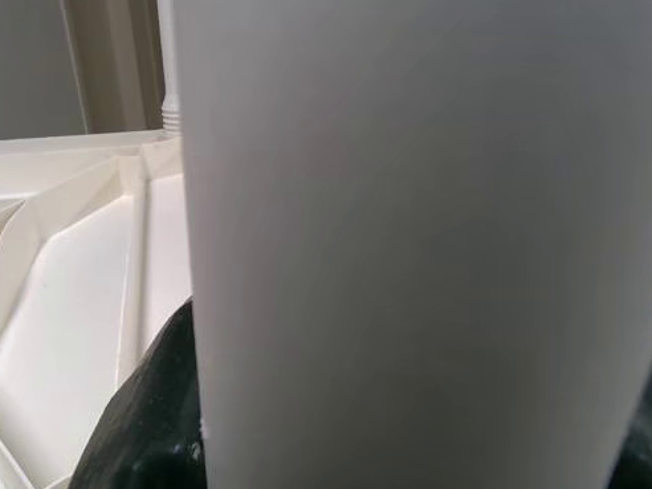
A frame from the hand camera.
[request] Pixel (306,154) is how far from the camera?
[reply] ~4.8 cm.
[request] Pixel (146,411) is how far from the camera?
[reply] ~6.1 cm.
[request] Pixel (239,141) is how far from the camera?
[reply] ~5.1 cm.
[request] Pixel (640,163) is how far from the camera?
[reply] ~5.0 cm.
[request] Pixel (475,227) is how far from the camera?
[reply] ~4.9 cm.
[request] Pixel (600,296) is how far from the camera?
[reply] ~5.5 cm.
